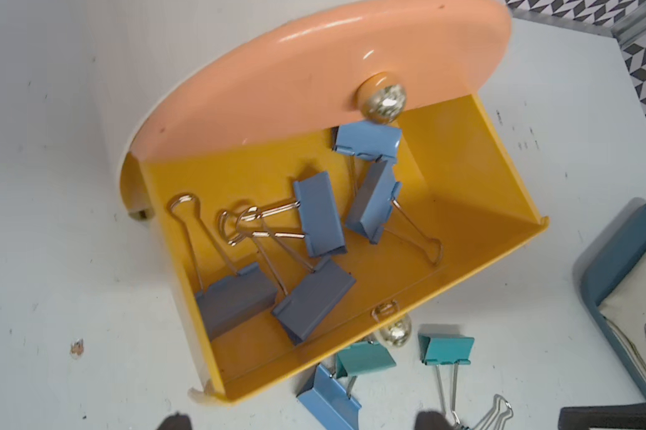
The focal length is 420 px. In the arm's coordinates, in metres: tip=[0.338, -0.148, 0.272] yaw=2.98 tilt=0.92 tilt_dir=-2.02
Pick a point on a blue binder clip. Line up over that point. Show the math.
Blue binder clip: at (241, 294)
Where the gripper would land: (203, 399)
Gap right in the picture: about 0.029 m
Gap up in the picture: about 0.050 m
Picture right, in the arm's axes = (cos(yaw), sin(yaw)) = (cos(2.98), sin(2.98)) = (-0.987, 0.161)
Picture up, in the arm's axes = (-sin(yaw), cos(yaw)) = (-0.161, -0.987)
Move = gap right * picture right + gap up * picture up = 0.029 * (-0.987, 0.161) + 0.050 * (-0.161, -0.987) = (-0.037, -0.045) m
New position = tip + move = (0.338, -0.148) + (-0.037, -0.045) = (0.301, -0.193) m
Length of the move = sqrt((-0.037)^2 + (-0.045)^2) = 0.058 m
Already lined up (within 0.02 m)? 0.058 >= 0.02, so no
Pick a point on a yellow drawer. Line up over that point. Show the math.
Yellow drawer: at (466, 200)
Where the gripper would land: (203, 399)
Gap right in the picture: about 0.189 m
Gap up in the picture: about 0.119 m
Picture right, in the arm's axes = (cos(yaw), sin(yaw)) = (cos(2.98), sin(2.98)) = (-0.987, 0.161)
Picture up, in the arm's axes = (-sin(yaw), cos(yaw)) = (-0.161, -0.987)
Move = gap right * picture right + gap up * picture up = 0.189 * (-0.987, 0.161) + 0.119 * (-0.161, -0.987) = (-0.206, -0.087) m
New position = tip + move = (0.338, -0.148) + (-0.206, -0.087) = (0.132, -0.235) m
Length of the move = sqrt((-0.206)^2 + (-0.087)^2) = 0.224 m
Already lined up (within 0.02 m)? 0.224 >= 0.02, so no
